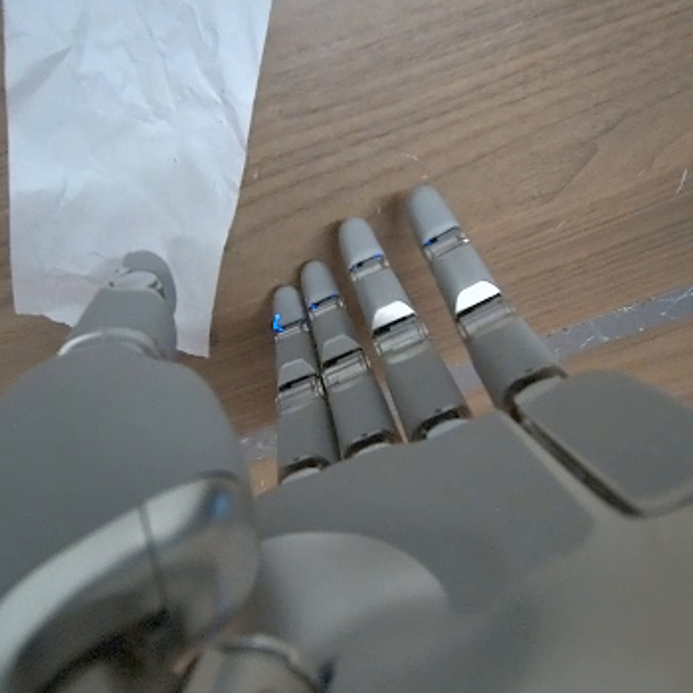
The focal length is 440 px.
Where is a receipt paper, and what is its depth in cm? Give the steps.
Location: (127, 141)
Edge pixels: (8, 168), (244, 168)
Apparent size = 244 - 8 = 236 px
Actual size ≈ 8.1 cm
Depth = focal length * actual size / apparent size = 440 * 8.1 / 236 = 15.1 cm
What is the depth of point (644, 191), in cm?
19.5
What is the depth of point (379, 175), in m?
0.17
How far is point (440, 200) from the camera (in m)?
0.15
